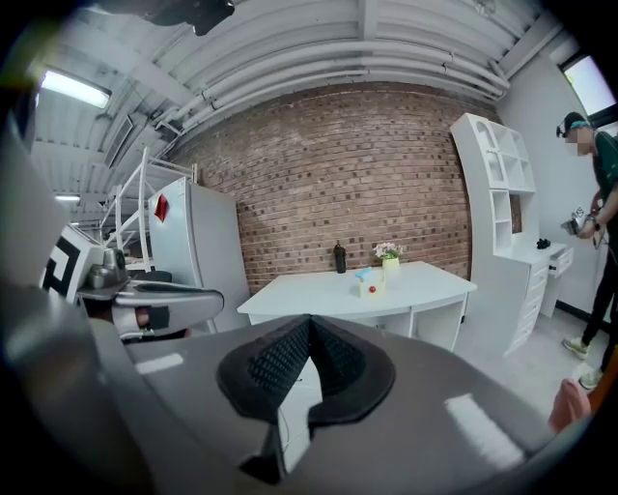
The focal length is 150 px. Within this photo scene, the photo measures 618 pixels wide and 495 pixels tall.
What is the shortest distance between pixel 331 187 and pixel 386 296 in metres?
0.870

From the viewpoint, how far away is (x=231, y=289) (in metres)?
1.017

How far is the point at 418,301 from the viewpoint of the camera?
1.675 feet

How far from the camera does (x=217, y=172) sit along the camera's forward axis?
1260 millimetres

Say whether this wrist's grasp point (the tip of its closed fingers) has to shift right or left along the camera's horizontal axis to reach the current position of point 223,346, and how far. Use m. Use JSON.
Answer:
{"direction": "left", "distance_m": 0.034}

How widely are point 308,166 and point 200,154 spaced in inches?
52.81

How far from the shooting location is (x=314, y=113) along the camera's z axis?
104.5 centimetres

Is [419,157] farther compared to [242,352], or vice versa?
[419,157]

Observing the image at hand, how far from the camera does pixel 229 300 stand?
973 millimetres

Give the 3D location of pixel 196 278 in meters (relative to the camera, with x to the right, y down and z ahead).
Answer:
(-0.677, 0.201, 0.716)

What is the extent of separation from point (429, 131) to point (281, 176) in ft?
4.605

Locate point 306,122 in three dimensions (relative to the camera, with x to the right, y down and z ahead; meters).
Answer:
(-0.044, -1.085, 1.066)

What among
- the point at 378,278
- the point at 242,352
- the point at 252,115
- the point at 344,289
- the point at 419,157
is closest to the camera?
the point at 242,352

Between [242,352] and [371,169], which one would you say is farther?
[371,169]

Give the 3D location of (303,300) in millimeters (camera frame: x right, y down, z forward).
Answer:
(-40, 283, 717)

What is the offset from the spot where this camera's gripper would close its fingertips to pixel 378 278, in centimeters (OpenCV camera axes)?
(30.8, 10.1, 51.0)

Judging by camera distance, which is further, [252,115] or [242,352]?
[252,115]

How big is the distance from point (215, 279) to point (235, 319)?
0.370 metres

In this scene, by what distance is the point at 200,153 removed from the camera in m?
1.282

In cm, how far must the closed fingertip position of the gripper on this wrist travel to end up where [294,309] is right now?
57.6

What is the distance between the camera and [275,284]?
100.3 cm

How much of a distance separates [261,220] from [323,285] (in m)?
0.772

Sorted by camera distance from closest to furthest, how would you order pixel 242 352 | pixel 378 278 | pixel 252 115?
pixel 242 352
pixel 378 278
pixel 252 115

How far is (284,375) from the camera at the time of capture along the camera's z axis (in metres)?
0.066

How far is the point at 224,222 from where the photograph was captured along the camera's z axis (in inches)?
40.57

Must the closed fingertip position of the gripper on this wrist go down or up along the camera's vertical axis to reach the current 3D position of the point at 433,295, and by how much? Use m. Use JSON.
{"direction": "down", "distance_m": 0.172}

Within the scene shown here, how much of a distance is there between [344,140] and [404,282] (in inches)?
44.96
